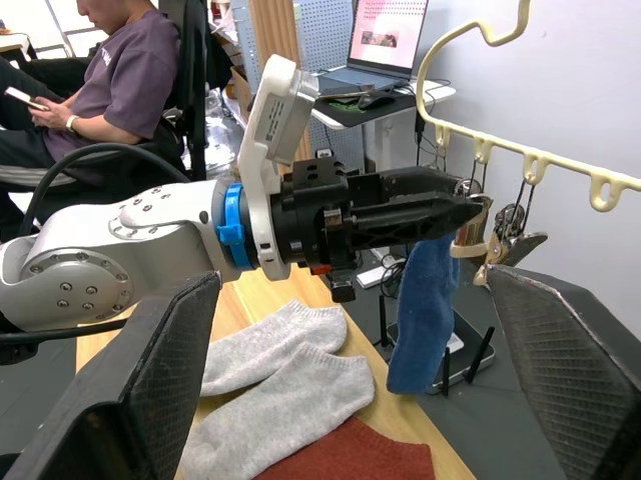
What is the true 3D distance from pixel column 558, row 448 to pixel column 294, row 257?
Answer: 159mm
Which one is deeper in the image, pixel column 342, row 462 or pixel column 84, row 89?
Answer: pixel column 84, row 89
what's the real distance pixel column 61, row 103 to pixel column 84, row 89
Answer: 136mm
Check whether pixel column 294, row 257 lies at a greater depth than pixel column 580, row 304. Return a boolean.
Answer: true
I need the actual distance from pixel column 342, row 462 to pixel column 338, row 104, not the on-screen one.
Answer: 1026mm
